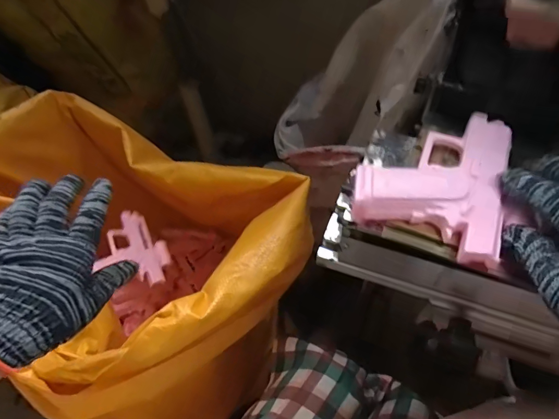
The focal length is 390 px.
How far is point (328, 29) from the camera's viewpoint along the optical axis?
54.04 inches

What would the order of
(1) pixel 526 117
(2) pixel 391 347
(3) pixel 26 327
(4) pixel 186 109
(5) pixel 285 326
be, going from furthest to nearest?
(4) pixel 186 109, (5) pixel 285 326, (2) pixel 391 347, (1) pixel 526 117, (3) pixel 26 327

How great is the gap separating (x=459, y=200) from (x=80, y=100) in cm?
69.0

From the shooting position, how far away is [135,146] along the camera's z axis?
67.3 cm

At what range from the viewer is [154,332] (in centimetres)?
40.0

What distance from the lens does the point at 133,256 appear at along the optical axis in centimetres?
63.6

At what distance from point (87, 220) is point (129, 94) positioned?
0.945 m

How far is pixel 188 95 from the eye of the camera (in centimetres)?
121.8

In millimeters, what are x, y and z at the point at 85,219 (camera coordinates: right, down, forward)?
(-161, 8, 328)

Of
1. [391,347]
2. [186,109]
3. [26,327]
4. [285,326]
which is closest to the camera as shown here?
[26,327]

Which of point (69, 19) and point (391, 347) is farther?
point (69, 19)

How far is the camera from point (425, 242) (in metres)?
0.278

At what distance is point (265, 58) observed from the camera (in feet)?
4.244

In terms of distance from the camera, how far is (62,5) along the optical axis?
36.26 inches

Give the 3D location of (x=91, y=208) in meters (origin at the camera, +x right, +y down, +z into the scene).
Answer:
(-0.159, -0.001, 0.334)

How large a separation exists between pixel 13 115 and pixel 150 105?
1.971 feet

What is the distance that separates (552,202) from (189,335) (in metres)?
0.343

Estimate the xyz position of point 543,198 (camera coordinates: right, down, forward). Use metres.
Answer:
(0.165, -0.007, 0.233)

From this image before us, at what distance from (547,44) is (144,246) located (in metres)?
0.595

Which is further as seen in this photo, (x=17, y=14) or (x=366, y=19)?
(x=17, y=14)

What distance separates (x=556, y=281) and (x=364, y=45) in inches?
27.38

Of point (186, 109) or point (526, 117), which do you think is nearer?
point (526, 117)

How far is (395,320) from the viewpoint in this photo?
0.761m
